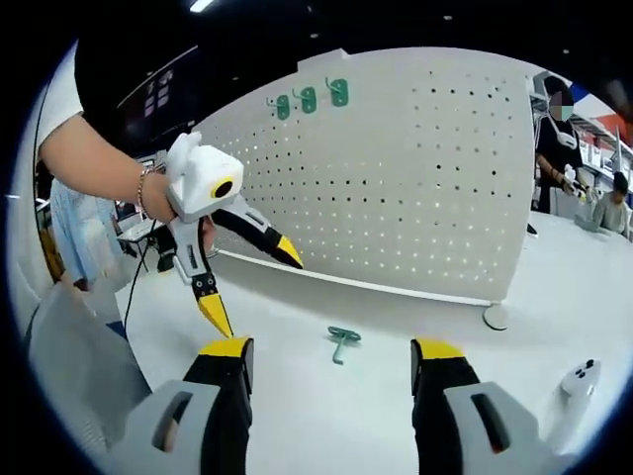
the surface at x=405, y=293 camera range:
32 cm.
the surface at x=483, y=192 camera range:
21 cm.
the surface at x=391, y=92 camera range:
21 cm.
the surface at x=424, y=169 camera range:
24 cm.
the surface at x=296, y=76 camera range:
26 cm.
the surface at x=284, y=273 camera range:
43 cm.
